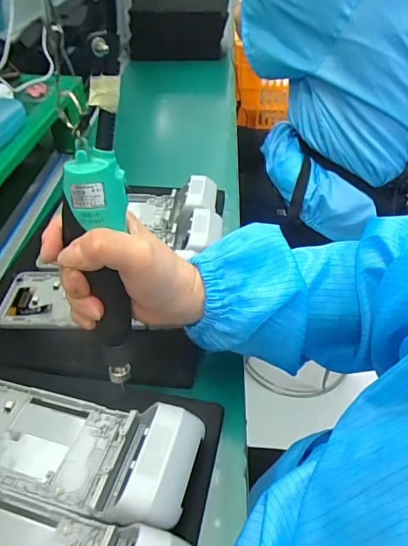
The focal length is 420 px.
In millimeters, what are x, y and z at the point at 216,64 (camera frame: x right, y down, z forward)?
(35, -579, 1168)

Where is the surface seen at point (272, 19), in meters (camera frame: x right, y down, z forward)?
(0.124, -0.459, 0.761)

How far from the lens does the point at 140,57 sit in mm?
1218

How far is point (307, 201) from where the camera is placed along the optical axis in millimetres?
797

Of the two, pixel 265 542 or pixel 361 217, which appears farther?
pixel 361 217

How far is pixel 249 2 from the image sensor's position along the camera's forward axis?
2.736ft

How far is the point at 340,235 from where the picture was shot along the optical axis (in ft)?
2.683

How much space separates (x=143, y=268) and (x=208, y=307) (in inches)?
2.82

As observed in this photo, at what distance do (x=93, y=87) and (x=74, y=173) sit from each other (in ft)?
0.179

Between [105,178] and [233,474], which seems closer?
[105,178]

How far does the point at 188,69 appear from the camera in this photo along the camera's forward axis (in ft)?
3.842

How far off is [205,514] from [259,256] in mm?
204

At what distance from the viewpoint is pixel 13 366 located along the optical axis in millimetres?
410

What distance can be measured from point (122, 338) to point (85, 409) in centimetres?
7.9

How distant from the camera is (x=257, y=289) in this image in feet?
1.086

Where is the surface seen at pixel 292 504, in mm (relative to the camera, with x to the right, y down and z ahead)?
(57, 149, 269)

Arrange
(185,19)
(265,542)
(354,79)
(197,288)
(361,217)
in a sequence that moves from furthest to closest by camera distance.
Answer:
(185,19), (361,217), (354,79), (197,288), (265,542)

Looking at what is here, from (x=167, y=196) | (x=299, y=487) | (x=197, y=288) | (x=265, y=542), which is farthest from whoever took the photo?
(x=167, y=196)

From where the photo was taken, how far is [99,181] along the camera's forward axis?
0.907 ft

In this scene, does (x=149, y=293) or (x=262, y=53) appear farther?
(x=262, y=53)

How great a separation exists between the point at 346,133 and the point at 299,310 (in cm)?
52.2

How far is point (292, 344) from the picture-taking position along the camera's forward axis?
35.9 cm

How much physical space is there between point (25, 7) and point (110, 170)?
3.512 ft
